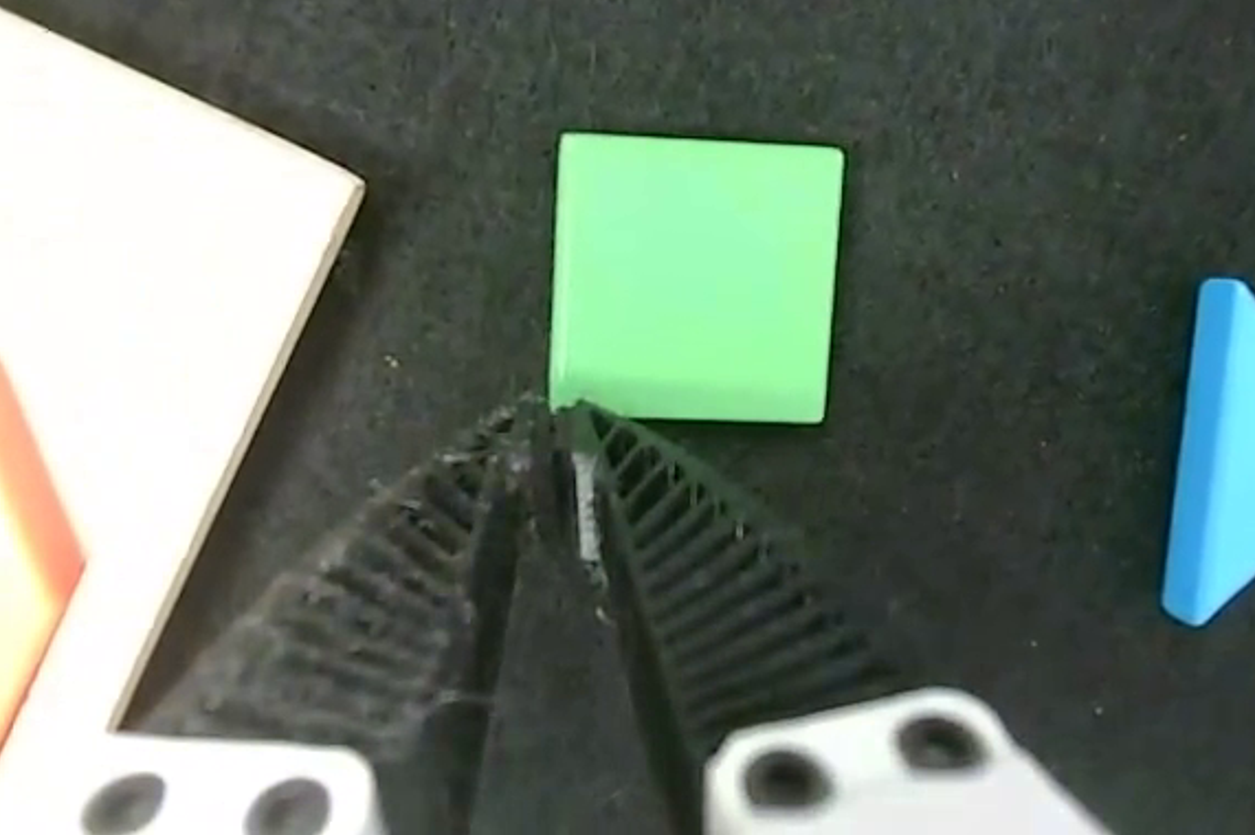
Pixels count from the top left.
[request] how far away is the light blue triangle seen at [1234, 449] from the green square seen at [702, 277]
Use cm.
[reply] 7.7
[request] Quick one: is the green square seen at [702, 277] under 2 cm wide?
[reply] no
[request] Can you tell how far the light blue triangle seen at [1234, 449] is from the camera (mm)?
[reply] 136
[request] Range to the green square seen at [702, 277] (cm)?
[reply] 12.8
